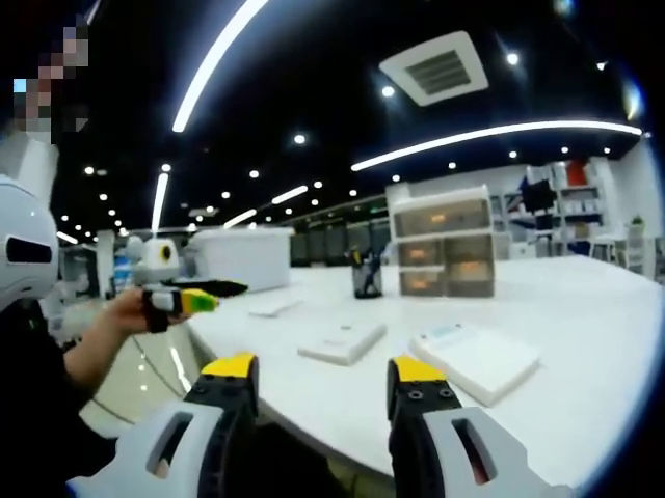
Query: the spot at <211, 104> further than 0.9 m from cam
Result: yep
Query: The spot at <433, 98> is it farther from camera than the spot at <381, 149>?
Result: nope
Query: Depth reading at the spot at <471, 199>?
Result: I'd say 0.36 m.
